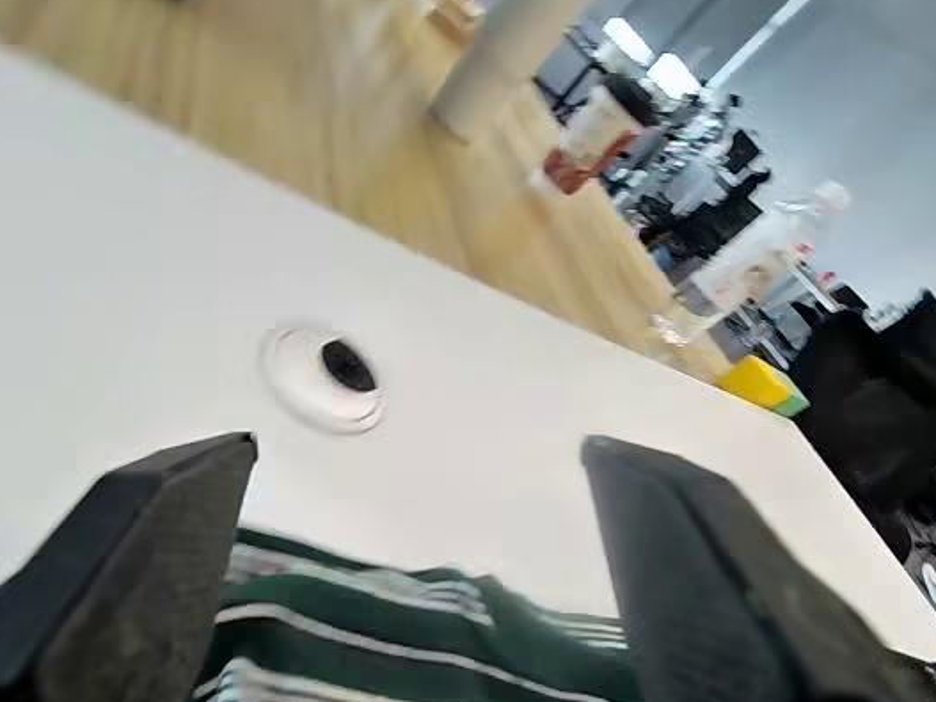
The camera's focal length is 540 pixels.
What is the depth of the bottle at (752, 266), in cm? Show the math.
Physical size ≈ 6.6 cm
Edges: (732, 242), (772, 289)
Size in the image = √((772 − 732)² + (289 − 242)²) = 62 px
Distance from the camera = focal length × physical size ÷ size in the image = 540 × 6.6 ÷ 62 = 57.5 cm
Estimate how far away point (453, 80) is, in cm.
53.4
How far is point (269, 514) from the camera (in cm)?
17.2
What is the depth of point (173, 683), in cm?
7.0
